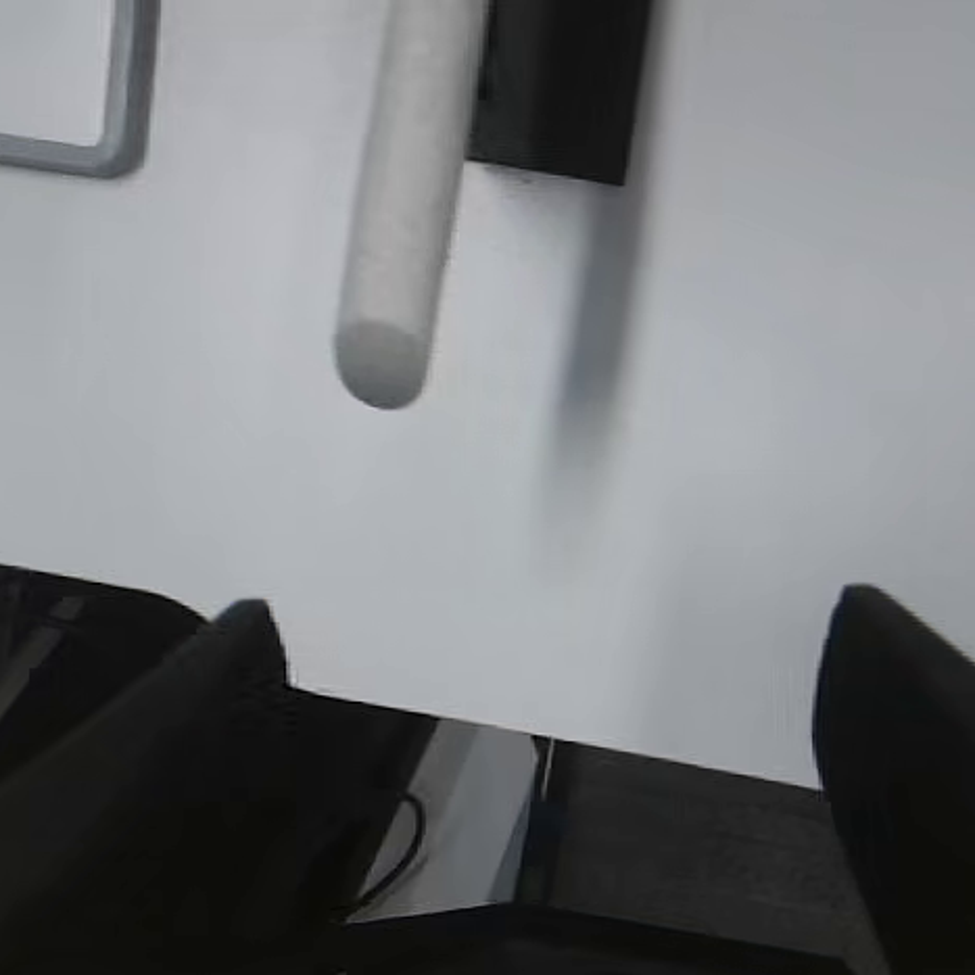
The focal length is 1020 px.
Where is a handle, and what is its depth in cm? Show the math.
Position in the image: (431, 46)
Opposite edges: (357, 191), (454, 207)
Size in pixels = sqrt((454 - 357)^2 + (207 - 191)^2) = 98 px
True size: about 1.9 cm
Depth = focal length * true size / size in pixels = 1020 * 1.9 / 98 = 19.8 cm
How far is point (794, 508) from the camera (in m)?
0.351
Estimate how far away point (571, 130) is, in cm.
33.8
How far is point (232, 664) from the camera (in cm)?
10.0
